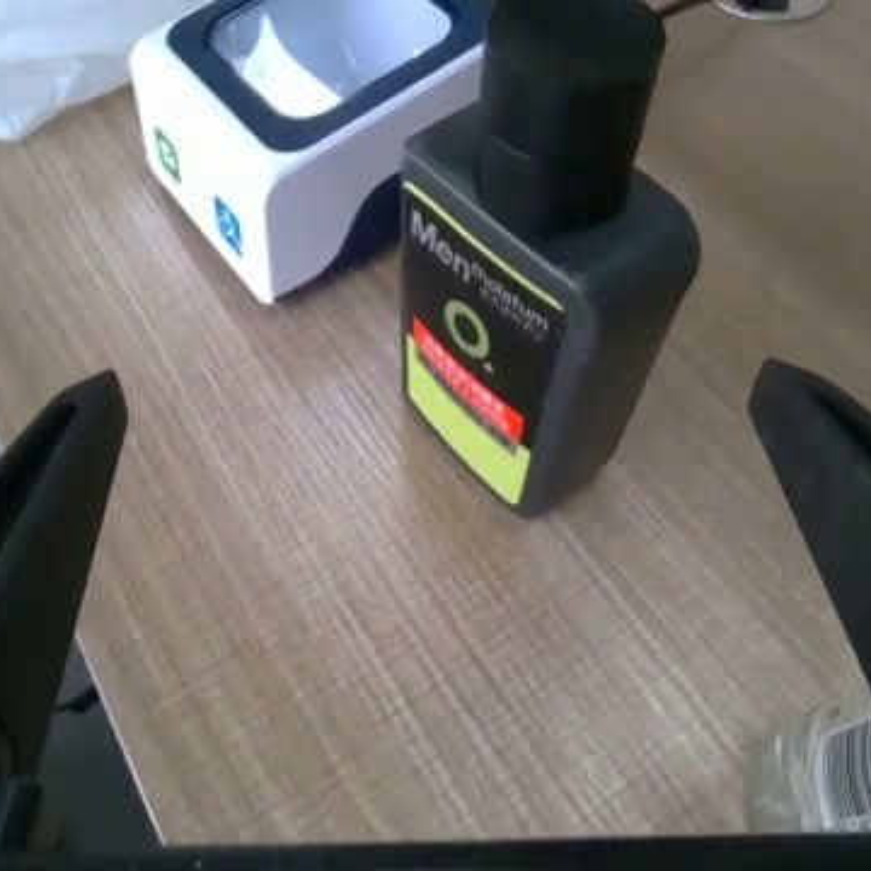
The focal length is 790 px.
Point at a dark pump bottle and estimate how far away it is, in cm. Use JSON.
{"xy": [550, 240], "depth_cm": 16.0}
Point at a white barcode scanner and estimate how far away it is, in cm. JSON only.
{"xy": [286, 85], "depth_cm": 25.5}
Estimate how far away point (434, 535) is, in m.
0.225
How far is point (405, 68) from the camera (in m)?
0.258
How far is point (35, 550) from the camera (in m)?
0.091
